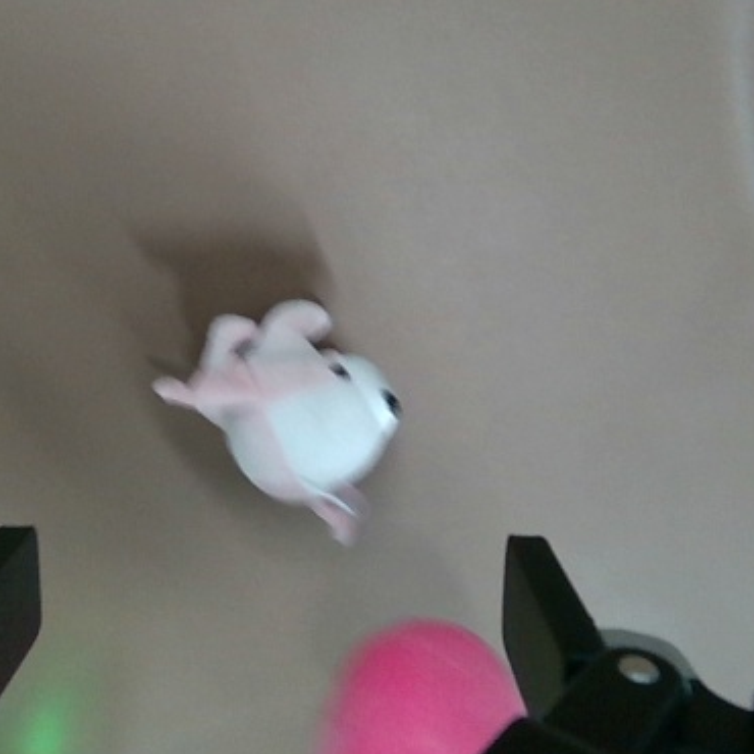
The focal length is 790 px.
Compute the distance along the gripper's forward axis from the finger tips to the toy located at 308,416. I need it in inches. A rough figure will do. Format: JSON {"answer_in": 13}
